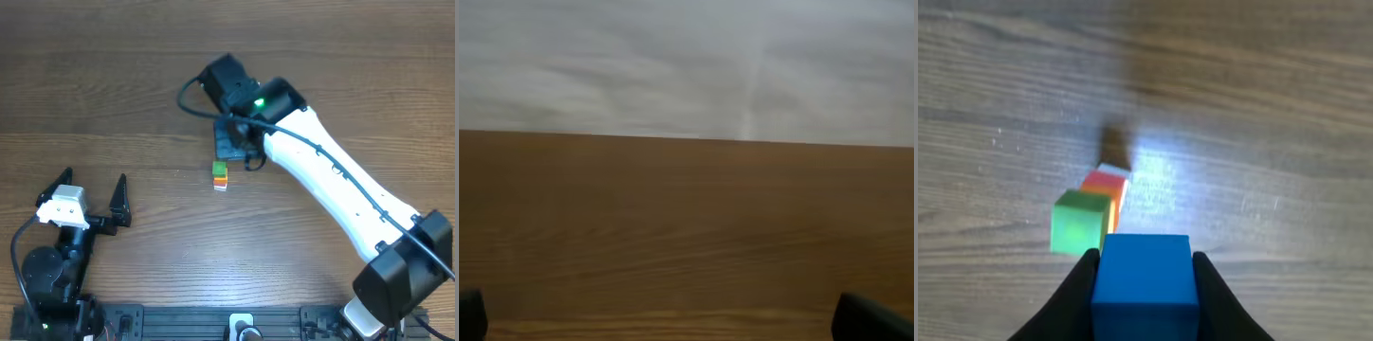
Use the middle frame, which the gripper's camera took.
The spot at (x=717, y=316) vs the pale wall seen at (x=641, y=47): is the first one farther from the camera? No
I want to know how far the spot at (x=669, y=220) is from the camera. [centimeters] 42.8
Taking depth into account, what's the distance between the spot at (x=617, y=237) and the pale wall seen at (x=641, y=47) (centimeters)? 33.1
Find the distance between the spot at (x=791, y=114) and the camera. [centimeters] 68.6
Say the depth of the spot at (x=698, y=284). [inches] 13.6
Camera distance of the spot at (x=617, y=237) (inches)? 15.3
